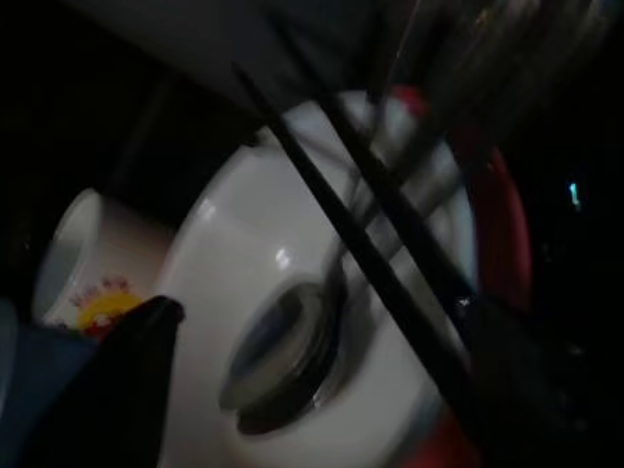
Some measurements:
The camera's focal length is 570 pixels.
Depth to the small printed cup @ (88, 275), please.
=> Around 303 millimeters.
Depth to the spot at (117, 273), please.
=> Around 308 millimeters.
Depth to the spot at (89, 266), please.
=> Around 304 millimeters.
Depth to the spot at (486, 365), please.
=> Around 93 millimeters.
